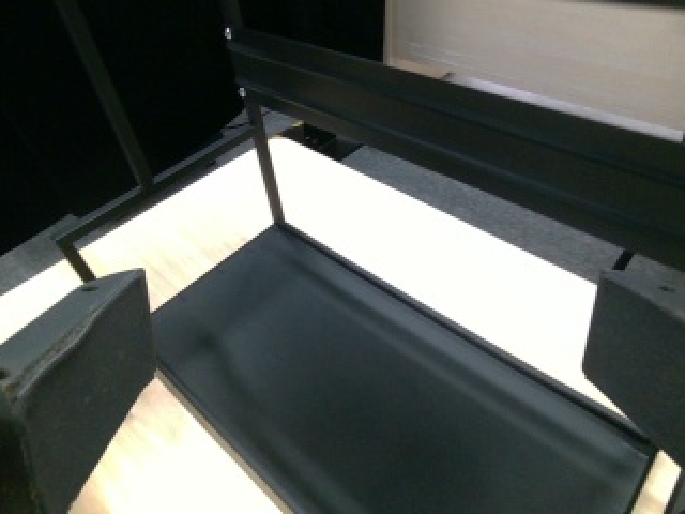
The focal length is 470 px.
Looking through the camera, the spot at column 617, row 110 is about 193 centimetres away.
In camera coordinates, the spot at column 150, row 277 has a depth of 47 centimetres.
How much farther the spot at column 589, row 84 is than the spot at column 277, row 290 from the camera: 149 centimetres.
